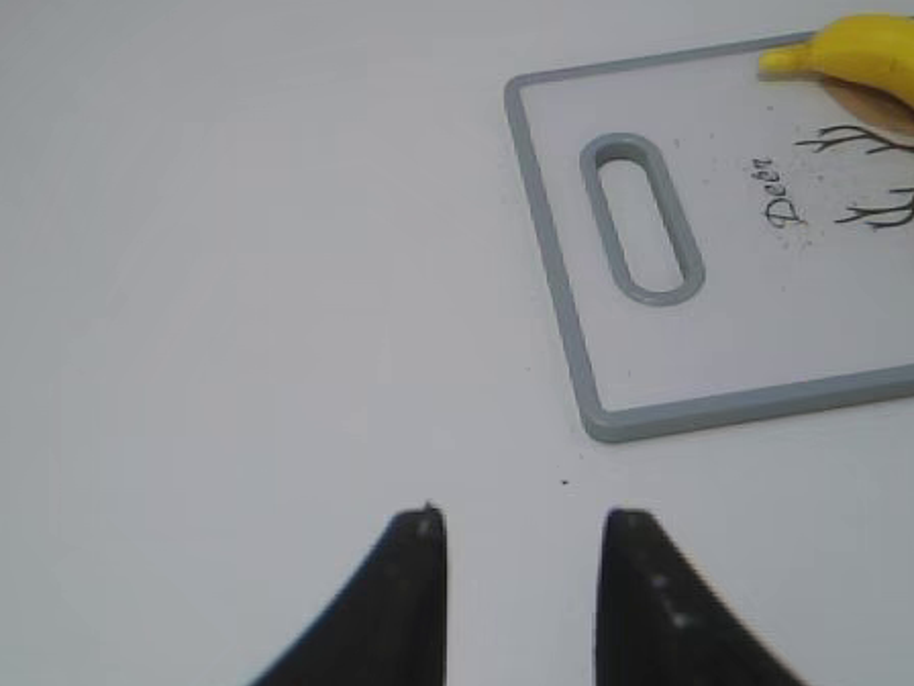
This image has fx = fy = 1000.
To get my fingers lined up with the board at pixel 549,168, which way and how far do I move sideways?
1.8 cm to the right
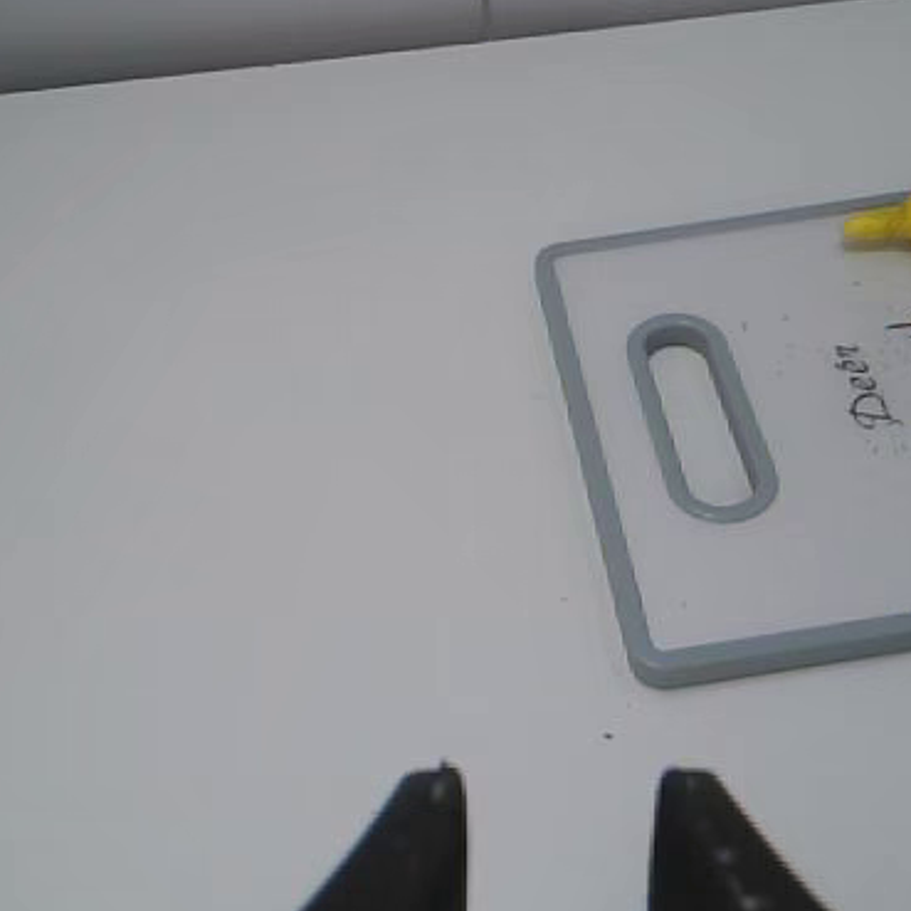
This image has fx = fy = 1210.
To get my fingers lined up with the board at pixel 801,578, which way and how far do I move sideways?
8.7 cm to the right
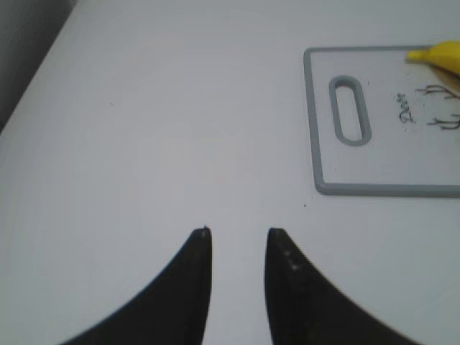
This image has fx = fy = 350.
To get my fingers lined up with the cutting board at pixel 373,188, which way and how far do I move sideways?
14.4 cm to the right
